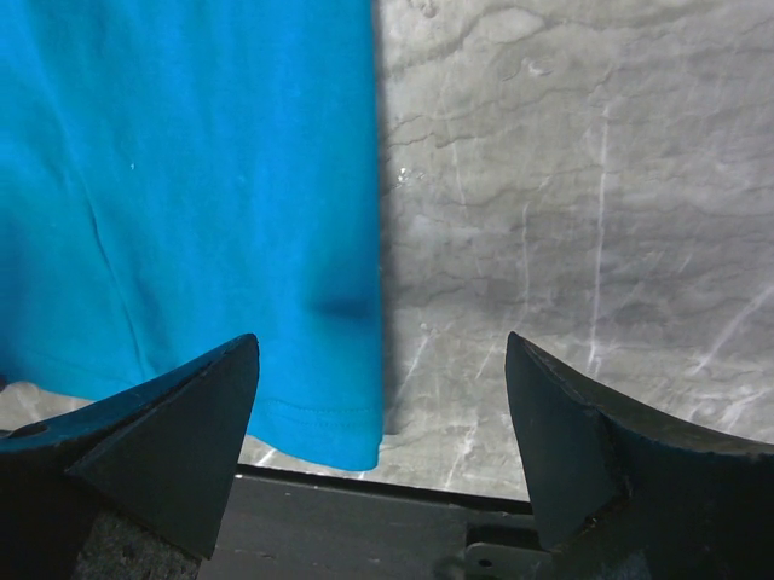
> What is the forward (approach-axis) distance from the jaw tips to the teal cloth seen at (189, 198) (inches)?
2 inches
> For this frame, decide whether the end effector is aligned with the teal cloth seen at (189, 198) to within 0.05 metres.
nope
